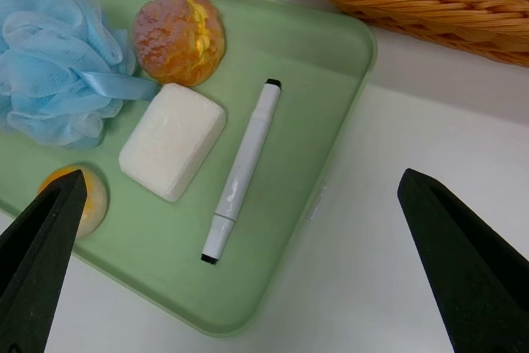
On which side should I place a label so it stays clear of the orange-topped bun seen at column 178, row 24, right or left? Right.
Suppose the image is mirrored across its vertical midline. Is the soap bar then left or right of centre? Right.
